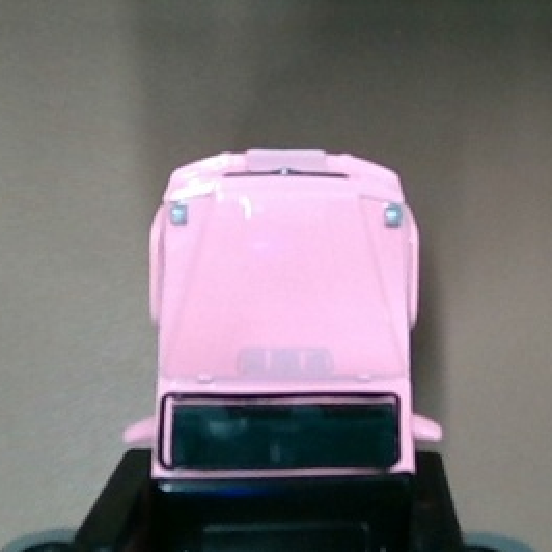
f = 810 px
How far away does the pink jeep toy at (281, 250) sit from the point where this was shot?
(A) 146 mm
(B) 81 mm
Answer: A
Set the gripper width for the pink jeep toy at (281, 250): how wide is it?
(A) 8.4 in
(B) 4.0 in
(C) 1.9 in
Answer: C
